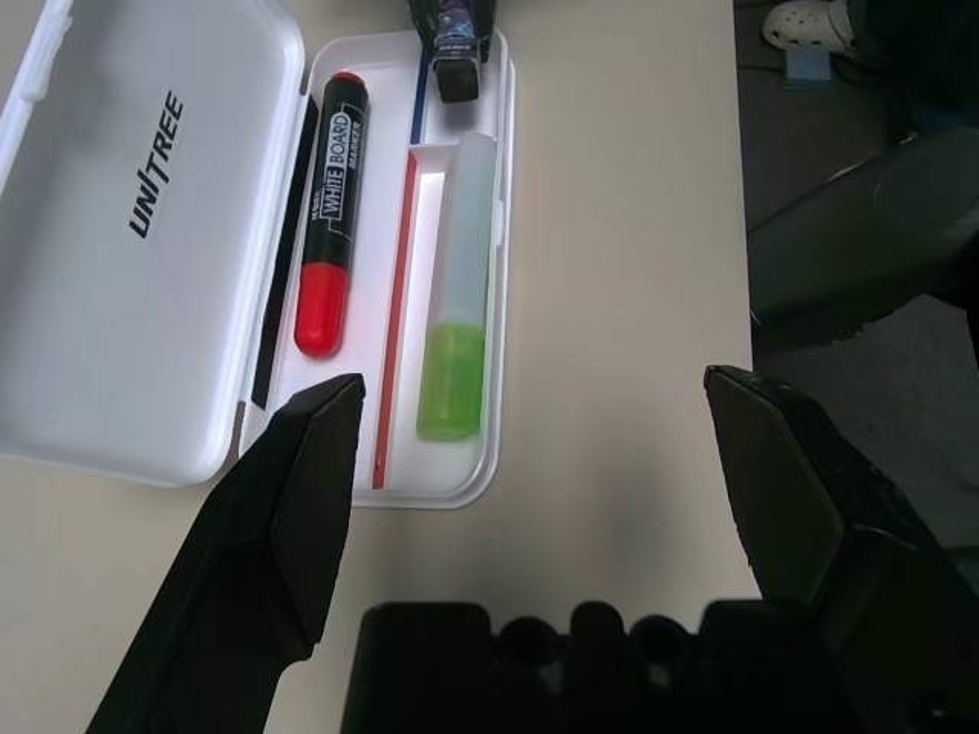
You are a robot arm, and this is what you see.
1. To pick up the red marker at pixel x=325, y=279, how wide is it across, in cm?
1.6
